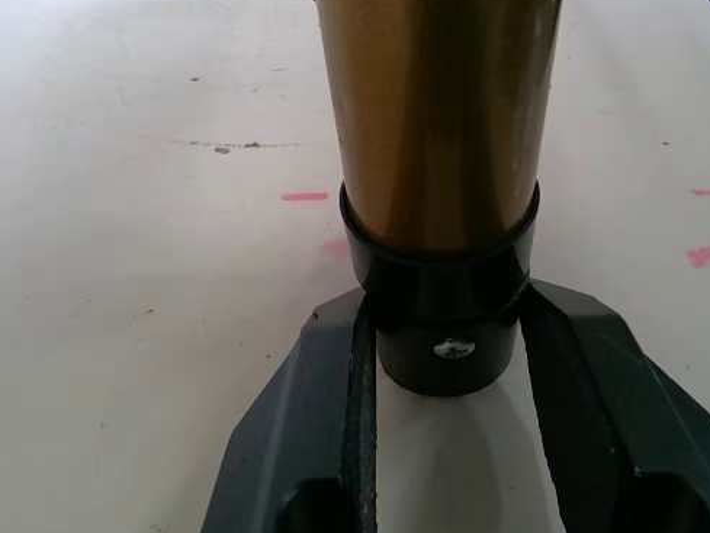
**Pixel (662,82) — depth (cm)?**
16.1

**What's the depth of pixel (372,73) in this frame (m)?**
0.062

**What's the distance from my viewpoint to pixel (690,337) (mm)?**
107

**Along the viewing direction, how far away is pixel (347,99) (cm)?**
6.7

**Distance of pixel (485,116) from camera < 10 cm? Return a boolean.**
true

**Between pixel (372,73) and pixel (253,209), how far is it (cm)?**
7.6

